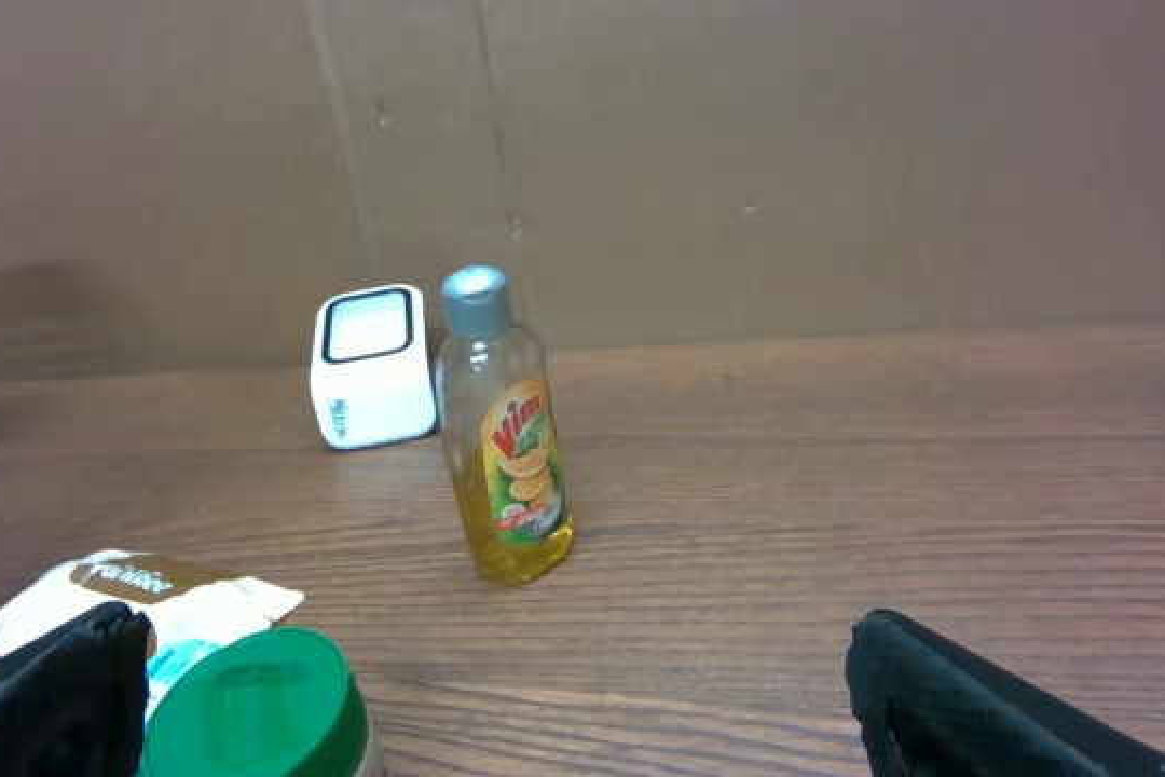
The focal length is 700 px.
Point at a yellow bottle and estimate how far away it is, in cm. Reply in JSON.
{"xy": [490, 365], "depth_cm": 33.0}
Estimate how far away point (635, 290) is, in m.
0.601
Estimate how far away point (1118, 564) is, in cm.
31.7
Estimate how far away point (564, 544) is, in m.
0.379
